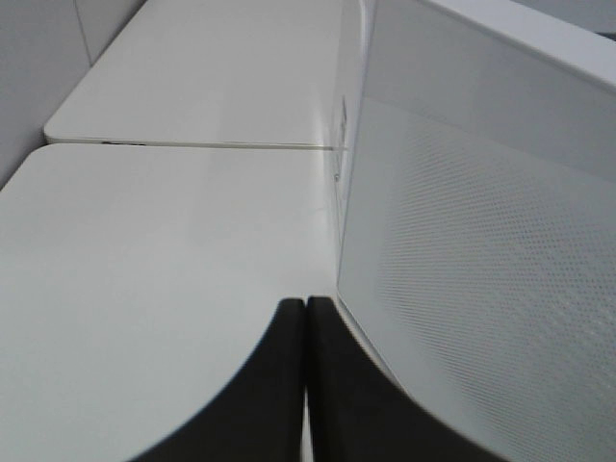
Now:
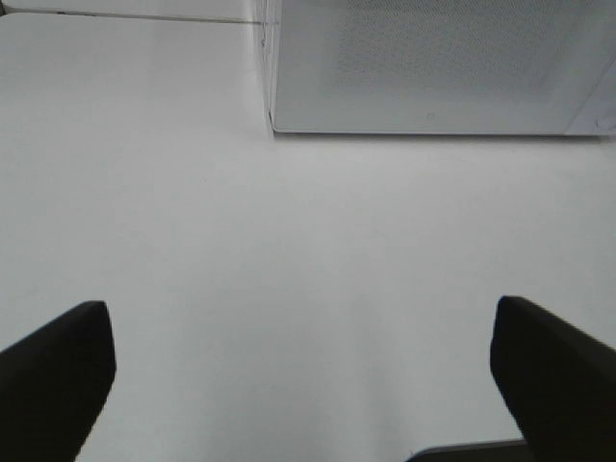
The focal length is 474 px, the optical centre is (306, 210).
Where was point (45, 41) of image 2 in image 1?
[82, 178]
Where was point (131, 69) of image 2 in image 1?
[174, 213]
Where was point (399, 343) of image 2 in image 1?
out of view
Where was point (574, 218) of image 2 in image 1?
out of view
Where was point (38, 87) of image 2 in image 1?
[61, 239]
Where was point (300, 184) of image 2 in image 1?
hidden
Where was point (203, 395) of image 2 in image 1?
out of view
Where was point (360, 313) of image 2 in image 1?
out of view
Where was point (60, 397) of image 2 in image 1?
on the gripper
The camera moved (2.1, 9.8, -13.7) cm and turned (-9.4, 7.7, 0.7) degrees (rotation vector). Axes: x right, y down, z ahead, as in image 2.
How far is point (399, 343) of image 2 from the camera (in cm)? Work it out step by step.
In image 1: out of view, so can't triangulate
Estimated depth ≈ 37.1 cm
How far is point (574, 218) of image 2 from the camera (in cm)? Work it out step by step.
In image 1: out of view, so can't triangulate
Estimated depth ≈ 46.4 cm
